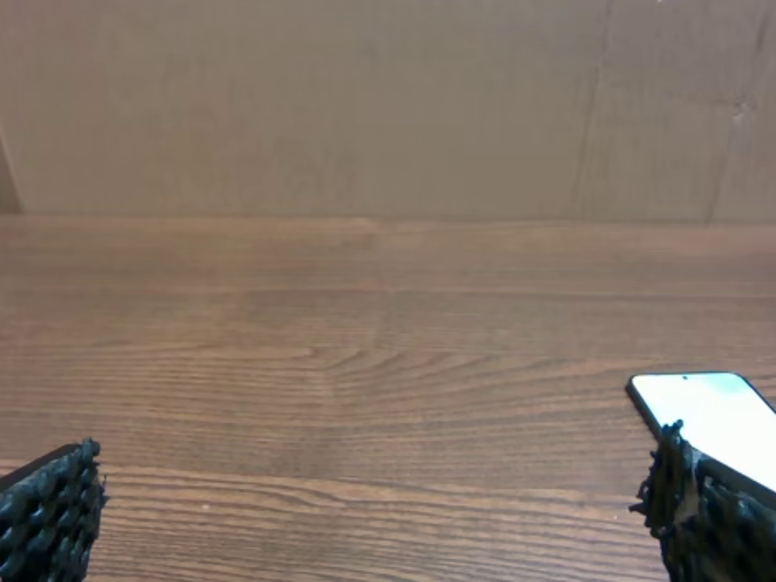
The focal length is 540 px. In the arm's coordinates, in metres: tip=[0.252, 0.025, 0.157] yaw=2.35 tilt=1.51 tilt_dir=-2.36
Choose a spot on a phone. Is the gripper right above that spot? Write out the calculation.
Phone: pixel (733, 430)
Where the gripper would land: below the picture
Gap right in the picture ≈ 0.215 m
Gap up in the picture ≈ 0.164 m
Picture right, in the arm's axes = (cos(yaw), sin(yaw)) = (cos(2.35), sin(2.35)) = (-0.703, 0.711)
Picture up, in the arm's axes = (-sin(yaw), cos(yaw)) = (-0.711, -0.703)
Move = gap right × picture right + gap up × picture up = 0.215 × (-0.703, 0.711) + 0.164 × (-0.711, -0.703) = (-0.268, 0.038) m
Goal = tip + move = (0.252, 0.025) + (-0.268, 0.038) = (-0.016, 0.063) m
Distance to move = √((-0.268)² + 0.038²) = 0.271 m
Lined up (within 0.02 m)? 0.271 ≥ 0.02, so no
